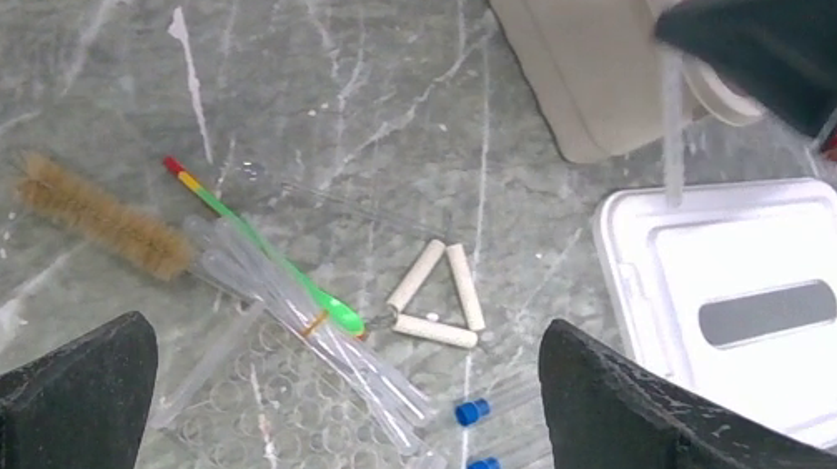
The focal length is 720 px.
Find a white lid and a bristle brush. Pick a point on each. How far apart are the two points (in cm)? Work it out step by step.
White lid: pixel (736, 278), depth ≈ 54.4 cm
Bristle brush: pixel (60, 195), depth ≈ 35.3 cm
Offset across the image ≈ 43.3 cm
Depth offset = 54.4 - 35.3 = 19.1 cm
Distance = √(offset across the image² + depth offset²) = √(43.3² + 19.1²) = 47.3 cm
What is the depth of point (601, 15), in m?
0.43
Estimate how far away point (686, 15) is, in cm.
29.1
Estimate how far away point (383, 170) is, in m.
0.45
